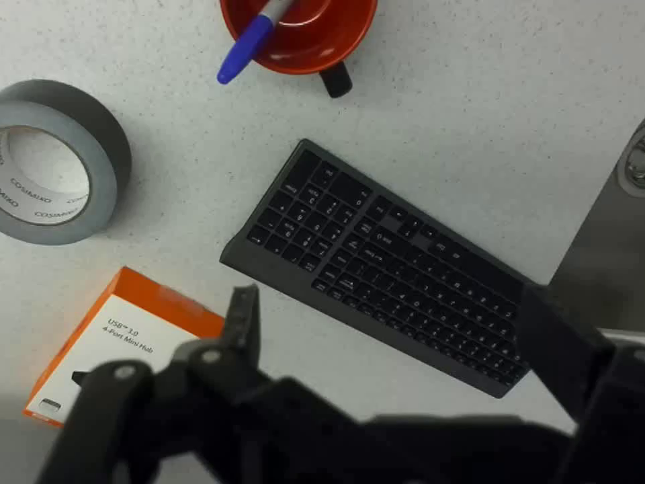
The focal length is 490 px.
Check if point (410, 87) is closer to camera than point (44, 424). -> Yes.
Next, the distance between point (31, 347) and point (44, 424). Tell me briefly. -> Looks like 12.8 cm.
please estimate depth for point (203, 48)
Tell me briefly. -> Roughly 35.9 cm from the viewpoint.
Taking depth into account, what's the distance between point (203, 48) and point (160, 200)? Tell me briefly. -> roughly 13.5 cm
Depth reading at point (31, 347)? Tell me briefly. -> Depth: 49.5 cm.
